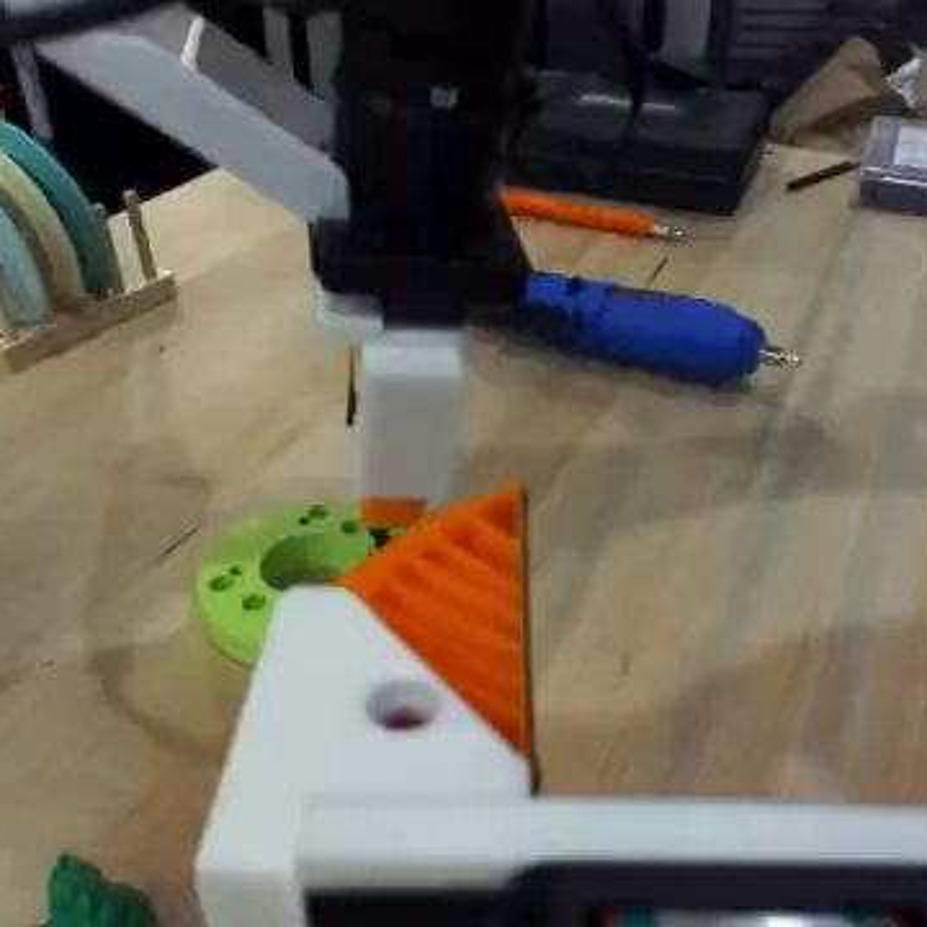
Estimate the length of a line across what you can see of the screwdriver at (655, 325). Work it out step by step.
True size ≈ 4.3 cm
Edge pixels: (645, 368), (663, 295)
Size in the image = √((663 − 645)² + (368 − 295)²) = 75 px
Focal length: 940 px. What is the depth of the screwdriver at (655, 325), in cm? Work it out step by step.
Depth = focal length × true size ÷ size in the image = 940 × 4.3 ÷ 75 = 53.9 cm
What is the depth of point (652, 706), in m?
0.361
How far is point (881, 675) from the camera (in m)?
0.376
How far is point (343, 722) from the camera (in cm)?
13.0
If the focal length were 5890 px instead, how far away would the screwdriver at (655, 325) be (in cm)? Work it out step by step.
Depth = focal length × true size ÷ size in the image = 5890 × 4.3 ÷ 75 = 337.7 cm
